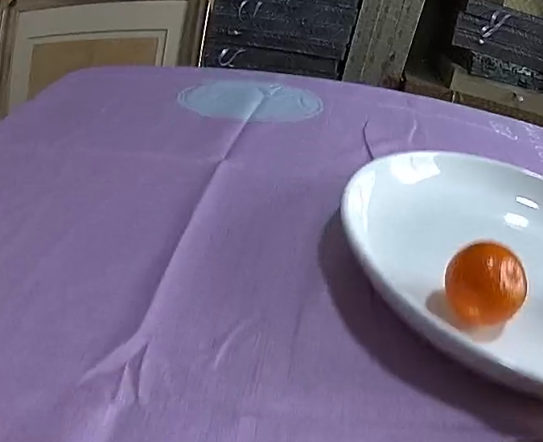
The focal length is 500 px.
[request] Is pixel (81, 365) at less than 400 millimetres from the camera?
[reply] Yes.
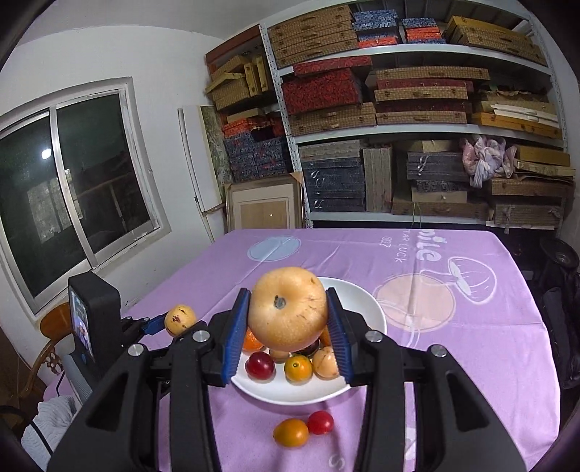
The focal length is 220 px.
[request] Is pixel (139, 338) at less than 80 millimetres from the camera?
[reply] No.
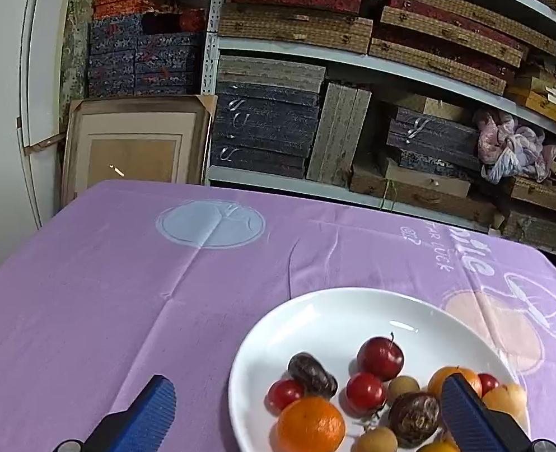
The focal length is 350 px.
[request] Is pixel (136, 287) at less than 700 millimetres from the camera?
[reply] Yes.
